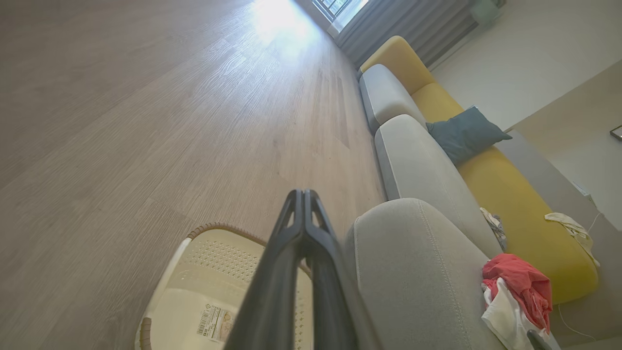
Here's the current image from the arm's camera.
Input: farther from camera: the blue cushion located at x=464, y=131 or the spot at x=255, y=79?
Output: the blue cushion located at x=464, y=131
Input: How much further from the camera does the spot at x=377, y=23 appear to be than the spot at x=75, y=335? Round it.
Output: 269 cm
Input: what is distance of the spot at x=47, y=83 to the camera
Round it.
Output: 48 cm
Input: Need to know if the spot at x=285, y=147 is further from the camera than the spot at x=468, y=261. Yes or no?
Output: yes
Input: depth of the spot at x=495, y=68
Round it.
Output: 235 cm
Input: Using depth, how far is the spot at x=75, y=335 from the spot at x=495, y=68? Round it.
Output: 327 cm
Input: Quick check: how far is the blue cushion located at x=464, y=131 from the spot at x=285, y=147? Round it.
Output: 145 cm
